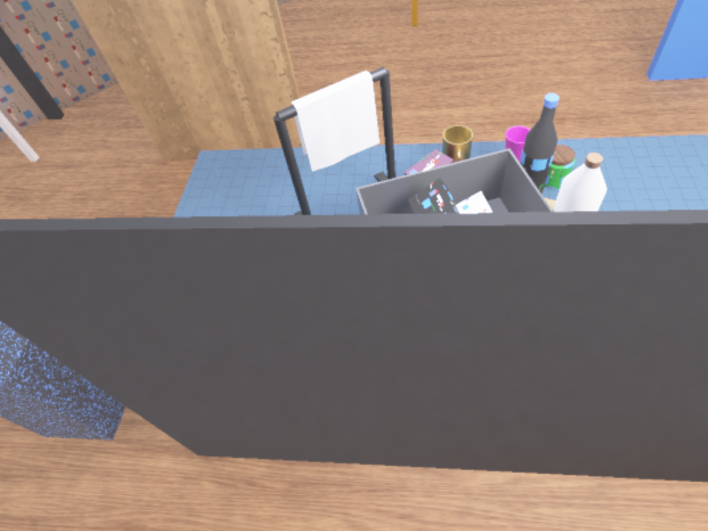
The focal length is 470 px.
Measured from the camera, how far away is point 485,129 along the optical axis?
239.7 centimetres

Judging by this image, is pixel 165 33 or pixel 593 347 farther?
pixel 165 33

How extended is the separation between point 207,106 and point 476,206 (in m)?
1.62

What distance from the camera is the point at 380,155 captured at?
1472 millimetres

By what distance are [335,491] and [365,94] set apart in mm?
1168

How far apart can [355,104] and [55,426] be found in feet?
4.66

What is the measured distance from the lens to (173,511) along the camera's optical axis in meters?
1.49

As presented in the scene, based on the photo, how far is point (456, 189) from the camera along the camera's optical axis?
123.8 cm

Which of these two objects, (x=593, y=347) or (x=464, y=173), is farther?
(x=464, y=173)

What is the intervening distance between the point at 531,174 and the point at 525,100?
59.40 inches

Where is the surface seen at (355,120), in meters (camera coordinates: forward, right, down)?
(1.105, 0.005, -0.340)

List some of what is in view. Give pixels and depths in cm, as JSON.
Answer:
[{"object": "bottle", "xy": [541, 144], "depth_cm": 113.6}, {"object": "mug", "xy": [457, 137], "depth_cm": 139.7}, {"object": "jar", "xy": [559, 166], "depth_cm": 123.9}]

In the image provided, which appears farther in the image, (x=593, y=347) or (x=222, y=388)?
(x=222, y=388)

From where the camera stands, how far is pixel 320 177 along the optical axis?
4.745 feet

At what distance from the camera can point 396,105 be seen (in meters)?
2.60

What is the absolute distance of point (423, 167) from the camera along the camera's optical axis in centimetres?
131.4

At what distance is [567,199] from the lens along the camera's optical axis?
0.99 meters

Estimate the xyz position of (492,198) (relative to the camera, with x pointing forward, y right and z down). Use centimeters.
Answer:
(130.2, 38.5, -18.7)
